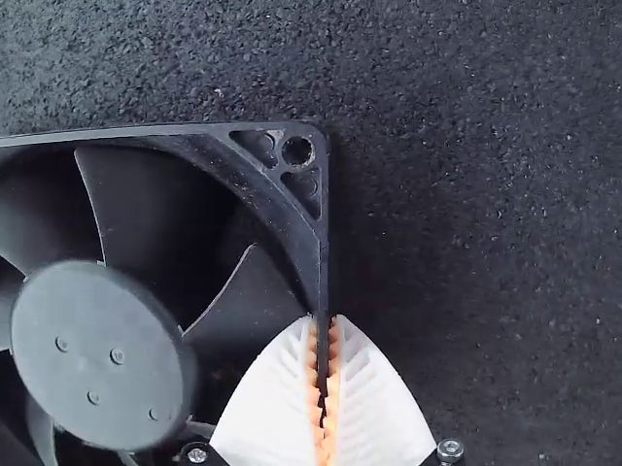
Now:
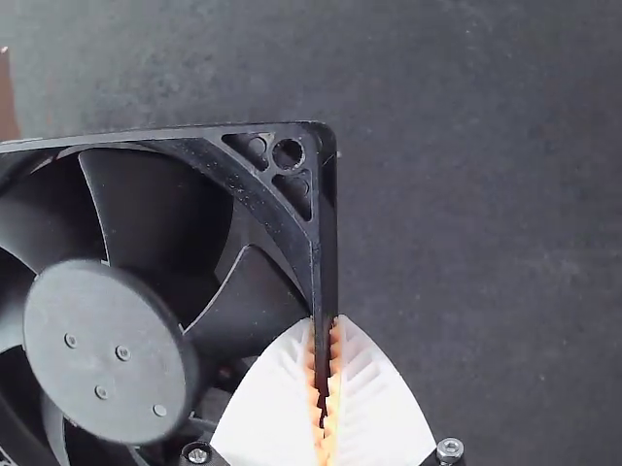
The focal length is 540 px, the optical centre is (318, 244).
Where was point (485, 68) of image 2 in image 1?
out of view
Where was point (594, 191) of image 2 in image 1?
[521, 287]
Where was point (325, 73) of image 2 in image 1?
out of view
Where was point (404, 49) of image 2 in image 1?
out of view
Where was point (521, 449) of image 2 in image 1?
out of view
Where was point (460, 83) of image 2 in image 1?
out of view
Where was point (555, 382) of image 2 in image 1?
out of view
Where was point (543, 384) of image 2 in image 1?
out of view
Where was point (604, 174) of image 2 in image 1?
[559, 249]
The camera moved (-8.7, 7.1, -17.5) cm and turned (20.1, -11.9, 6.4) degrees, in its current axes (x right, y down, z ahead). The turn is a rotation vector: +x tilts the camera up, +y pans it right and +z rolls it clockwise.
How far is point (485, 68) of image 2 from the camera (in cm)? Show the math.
In image 1: out of view, so can't triangulate
Depth by eye ≈ 29.4 cm
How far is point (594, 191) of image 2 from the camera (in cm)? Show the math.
In image 1: (521, 287)
Lens distortion: too large to triangulate
Depth by eye ≈ 26.9 cm
